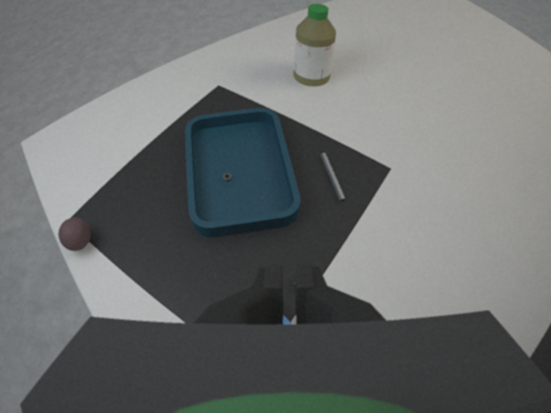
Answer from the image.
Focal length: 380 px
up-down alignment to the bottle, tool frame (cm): up: 16.2
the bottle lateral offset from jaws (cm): right: 4.0
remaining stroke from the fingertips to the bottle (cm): 41.2
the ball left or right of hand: left
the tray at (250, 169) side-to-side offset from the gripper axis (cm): left: 4.6
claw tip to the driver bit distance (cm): 31.9
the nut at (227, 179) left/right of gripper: left
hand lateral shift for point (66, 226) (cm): left: 24.9
